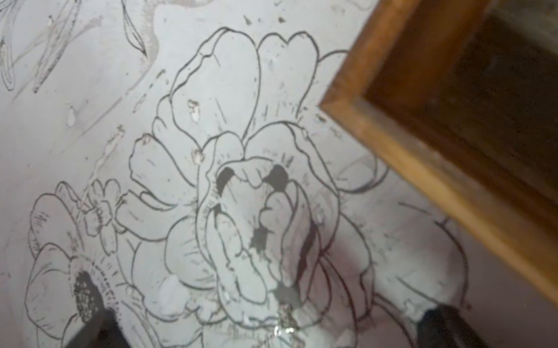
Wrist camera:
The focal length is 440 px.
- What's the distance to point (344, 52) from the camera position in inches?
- Estimated at 4.5 inches.
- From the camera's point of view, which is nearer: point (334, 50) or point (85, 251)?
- Point (334, 50).
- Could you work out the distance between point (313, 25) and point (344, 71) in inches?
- Straight line: 2.0 inches.
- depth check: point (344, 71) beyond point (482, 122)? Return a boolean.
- False
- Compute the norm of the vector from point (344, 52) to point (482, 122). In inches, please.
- Somewhere around 1.5 inches.
